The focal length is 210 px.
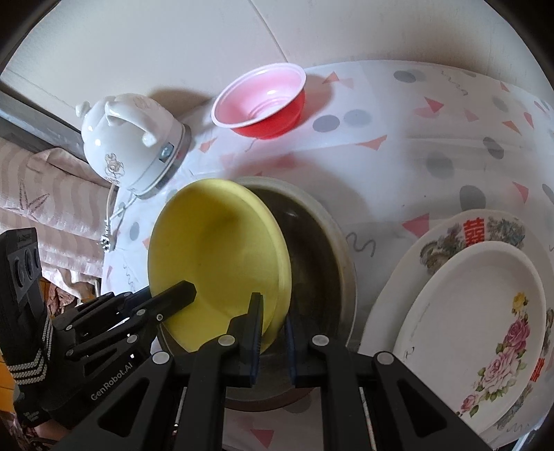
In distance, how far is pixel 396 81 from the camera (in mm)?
193

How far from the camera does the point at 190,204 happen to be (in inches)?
5.52

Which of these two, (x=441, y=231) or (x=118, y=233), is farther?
(x=118, y=233)

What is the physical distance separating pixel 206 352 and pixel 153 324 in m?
0.08

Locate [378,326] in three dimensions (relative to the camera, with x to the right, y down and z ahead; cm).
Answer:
(7.5, 6.0, 12.8)

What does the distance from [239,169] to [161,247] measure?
0.14m

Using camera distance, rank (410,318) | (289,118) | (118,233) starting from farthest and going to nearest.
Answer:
(118,233) → (289,118) → (410,318)

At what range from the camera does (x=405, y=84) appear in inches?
7.37

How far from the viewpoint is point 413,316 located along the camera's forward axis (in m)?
0.12

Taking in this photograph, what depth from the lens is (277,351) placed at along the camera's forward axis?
0.485 feet

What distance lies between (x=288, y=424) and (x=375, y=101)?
1.204 ft

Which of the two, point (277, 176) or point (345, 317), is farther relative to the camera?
point (277, 176)

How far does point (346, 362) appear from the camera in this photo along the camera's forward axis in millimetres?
63

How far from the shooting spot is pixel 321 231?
0.13 meters

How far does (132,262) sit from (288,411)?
301 mm

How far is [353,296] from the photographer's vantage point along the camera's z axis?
0.402ft

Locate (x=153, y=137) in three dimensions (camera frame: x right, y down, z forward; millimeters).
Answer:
(-150, -131, 218)
